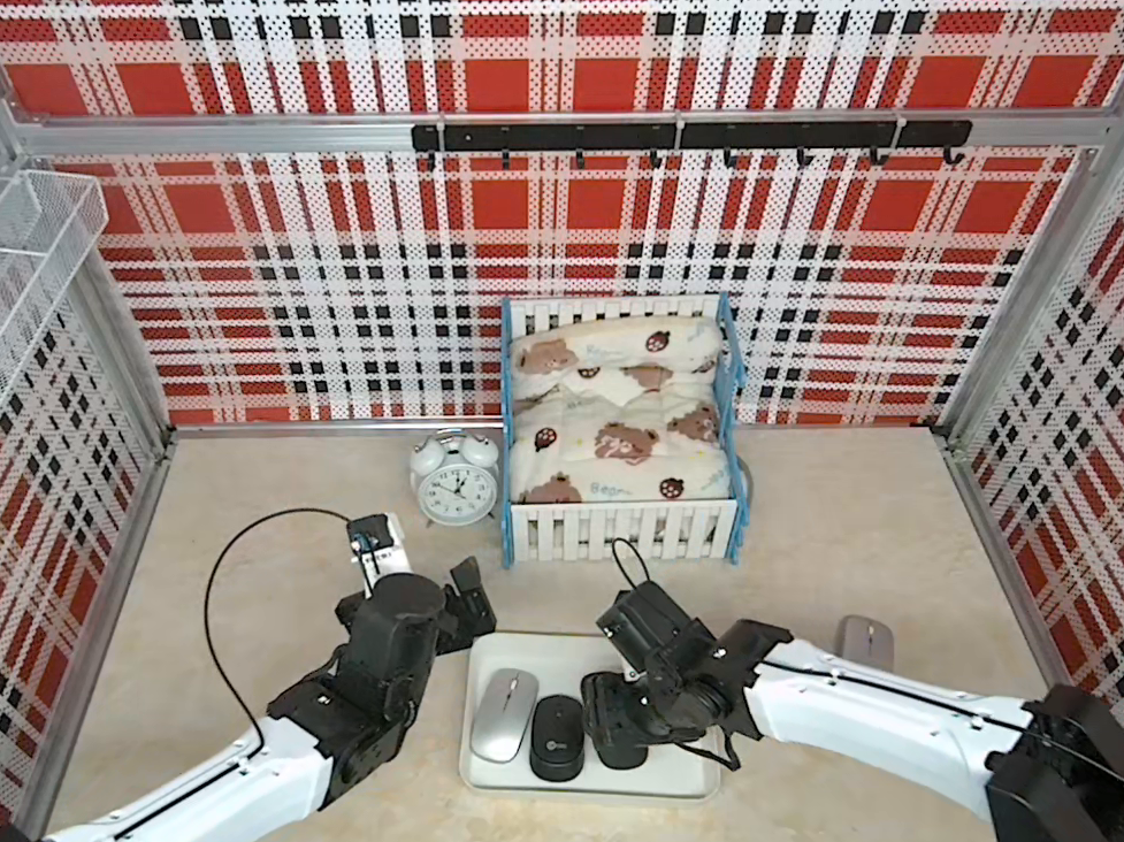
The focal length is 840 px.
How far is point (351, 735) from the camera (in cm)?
60.3
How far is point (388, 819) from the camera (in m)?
0.878
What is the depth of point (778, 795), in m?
0.894
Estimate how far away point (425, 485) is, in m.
1.062
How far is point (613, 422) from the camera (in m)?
1.115
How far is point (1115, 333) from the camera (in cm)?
95.0
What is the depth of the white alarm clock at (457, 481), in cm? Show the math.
Endpoints: (413, 481), (501, 481)
Actual size: about 11.0 cm
Size in the image = 501 - 413 = 88 px
Depth = focal length * actual size / size in the image = 840 * 11.0 / 88 = 105.0 cm
